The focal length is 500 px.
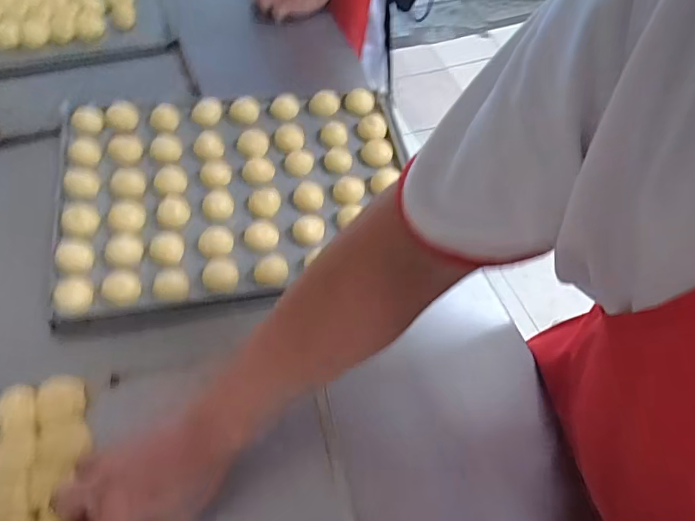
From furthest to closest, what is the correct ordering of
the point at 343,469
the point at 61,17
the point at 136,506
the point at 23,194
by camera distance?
1. the point at 61,17
2. the point at 23,194
3. the point at 343,469
4. the point at 136,506

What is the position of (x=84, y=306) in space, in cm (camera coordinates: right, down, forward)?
(-28.8, 5.1, 55.3)

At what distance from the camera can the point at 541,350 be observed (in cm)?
59.1

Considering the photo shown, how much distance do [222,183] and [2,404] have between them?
1.123 feet

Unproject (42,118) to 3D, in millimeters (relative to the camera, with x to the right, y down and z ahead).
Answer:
(-451, -210, 746)

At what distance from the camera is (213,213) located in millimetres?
643

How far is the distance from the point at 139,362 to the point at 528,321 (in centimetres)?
50.1

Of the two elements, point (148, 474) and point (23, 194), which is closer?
point (148, 474)

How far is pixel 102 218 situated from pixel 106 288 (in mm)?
103

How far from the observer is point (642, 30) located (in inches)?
7.17

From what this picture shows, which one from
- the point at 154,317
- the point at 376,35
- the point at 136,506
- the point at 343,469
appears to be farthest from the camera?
the point at 376,35

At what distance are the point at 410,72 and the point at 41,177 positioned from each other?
1897 mm

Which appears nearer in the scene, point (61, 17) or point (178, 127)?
point (178, 127)

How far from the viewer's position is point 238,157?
686 mm

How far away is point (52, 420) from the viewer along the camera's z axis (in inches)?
19.00

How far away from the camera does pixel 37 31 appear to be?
78.0cm

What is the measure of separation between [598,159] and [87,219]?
56.8 centimetres

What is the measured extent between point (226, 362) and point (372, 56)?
2.446 feet

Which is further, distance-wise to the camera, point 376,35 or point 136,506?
point 376,35

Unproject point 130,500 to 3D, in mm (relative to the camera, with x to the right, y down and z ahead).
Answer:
(-165, 183, 385)

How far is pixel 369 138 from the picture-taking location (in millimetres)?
721

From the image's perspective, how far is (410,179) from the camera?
0.310 m

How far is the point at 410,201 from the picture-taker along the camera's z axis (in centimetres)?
31.0
